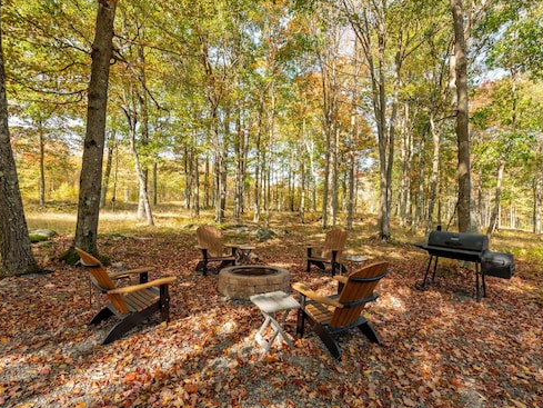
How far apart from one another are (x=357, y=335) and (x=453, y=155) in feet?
75.6

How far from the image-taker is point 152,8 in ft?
33.6

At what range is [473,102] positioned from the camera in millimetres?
19394

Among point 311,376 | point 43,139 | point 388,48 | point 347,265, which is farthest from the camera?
point 43,139

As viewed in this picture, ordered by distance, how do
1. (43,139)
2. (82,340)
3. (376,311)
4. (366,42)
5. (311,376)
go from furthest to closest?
1. (43,139)
2. (366,42)
3. (376,311)
4. (82,340)
5. (311,376)

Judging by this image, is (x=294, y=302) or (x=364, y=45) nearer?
(x=294, y=302)

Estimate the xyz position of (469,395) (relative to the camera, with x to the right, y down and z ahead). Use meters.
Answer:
(2.35, 2.27, 2.87)

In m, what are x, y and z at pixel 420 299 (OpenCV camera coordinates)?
(3.40, 2.18, 5.65)

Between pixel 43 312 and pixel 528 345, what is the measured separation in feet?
26.3

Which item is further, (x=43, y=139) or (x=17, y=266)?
(x=43, y=139)

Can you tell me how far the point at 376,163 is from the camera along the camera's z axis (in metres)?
29.8

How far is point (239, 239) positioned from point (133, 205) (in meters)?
21.3

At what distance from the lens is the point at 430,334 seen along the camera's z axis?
13.7 ft

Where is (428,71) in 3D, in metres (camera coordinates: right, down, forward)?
(10.45, -8.74, 16.99)

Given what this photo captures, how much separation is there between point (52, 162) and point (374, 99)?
2669 centimetres

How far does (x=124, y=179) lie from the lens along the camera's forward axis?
32.1 m

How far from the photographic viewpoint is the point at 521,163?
50.8ft

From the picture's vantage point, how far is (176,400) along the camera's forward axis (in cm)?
277

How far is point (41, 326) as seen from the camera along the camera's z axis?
4237mm

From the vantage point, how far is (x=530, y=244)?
14809 mm

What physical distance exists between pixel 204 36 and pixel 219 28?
3.06ft

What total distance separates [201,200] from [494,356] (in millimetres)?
45919
